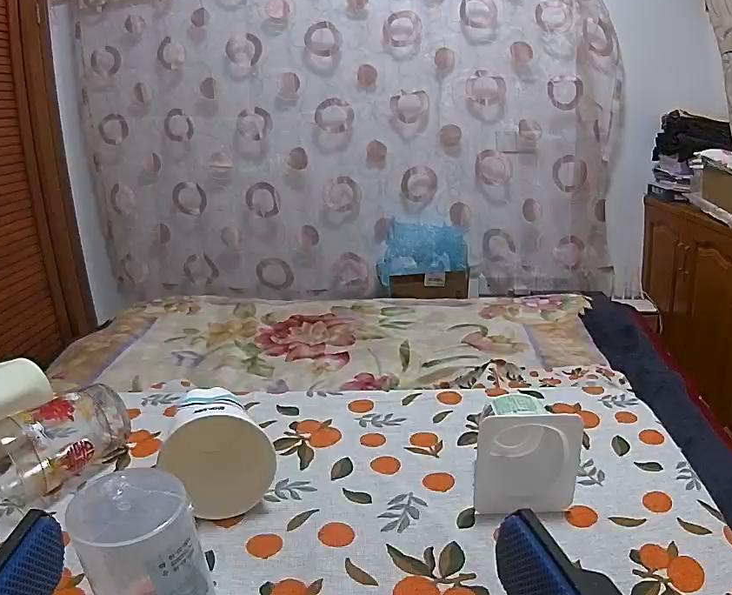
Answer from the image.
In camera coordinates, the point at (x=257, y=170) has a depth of 2.2 m.
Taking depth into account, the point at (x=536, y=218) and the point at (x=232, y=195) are 1.3 m apart.
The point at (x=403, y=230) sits 2.2 m from the camera.
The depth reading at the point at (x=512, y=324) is 1.4 m.
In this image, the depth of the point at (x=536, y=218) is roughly 2.1 m.
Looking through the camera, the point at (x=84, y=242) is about 2.2 m away.
